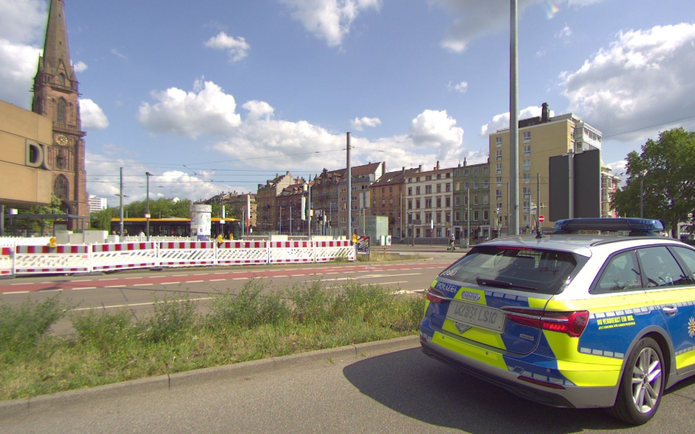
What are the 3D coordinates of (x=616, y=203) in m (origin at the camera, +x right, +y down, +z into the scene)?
(48.88, -2.33, 70.96)

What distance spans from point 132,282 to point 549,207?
11.4 meters

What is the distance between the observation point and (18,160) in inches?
818

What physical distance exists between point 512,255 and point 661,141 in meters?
84.5

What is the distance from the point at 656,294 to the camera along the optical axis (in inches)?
131

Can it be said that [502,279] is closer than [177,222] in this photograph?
Yes

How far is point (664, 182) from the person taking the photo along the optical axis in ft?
219

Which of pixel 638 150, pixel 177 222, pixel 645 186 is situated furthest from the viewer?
pixel 638 150

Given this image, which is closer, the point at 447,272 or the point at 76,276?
the point at 447,272

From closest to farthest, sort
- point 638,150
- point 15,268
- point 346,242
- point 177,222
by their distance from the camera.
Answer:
1. point 15,268
2. point 346,242
3. point 177,222
4. point 638,150

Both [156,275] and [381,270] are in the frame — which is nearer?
[156,275]

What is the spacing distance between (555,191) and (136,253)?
20.8m

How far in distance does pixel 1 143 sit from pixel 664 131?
86.9 metres

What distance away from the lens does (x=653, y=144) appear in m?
69.5

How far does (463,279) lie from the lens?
3.60m

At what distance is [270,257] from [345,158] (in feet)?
27.7

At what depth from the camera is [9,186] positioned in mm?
20169

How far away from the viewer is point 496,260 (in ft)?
14.7

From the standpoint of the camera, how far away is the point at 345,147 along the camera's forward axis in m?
23.0

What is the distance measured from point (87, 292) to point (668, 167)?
85267 millimetres

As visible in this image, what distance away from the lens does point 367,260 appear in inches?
733

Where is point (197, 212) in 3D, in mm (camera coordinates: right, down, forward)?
(-7971, -213, 21085)

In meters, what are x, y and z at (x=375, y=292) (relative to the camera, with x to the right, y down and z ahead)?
(0.49, 1.31, 7.05)
